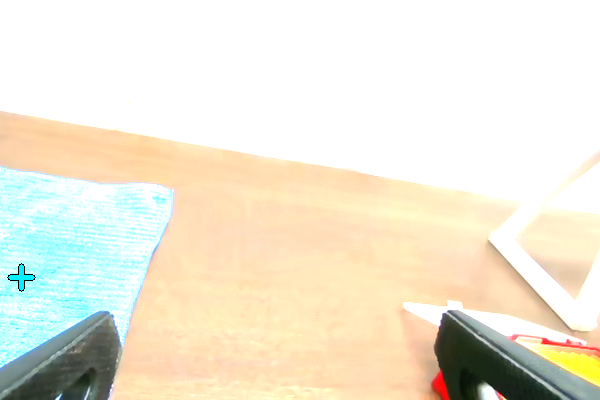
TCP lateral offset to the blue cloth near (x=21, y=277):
Left: 0.22 m.
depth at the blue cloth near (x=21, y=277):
0.30 m.
